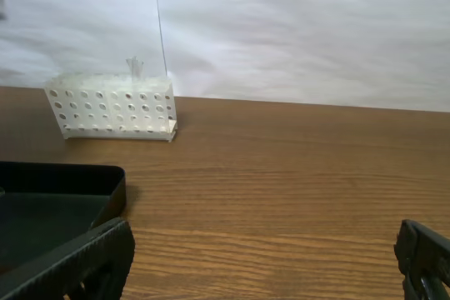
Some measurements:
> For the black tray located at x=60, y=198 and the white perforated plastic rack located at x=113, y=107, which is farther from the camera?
the white perforated plastic rack
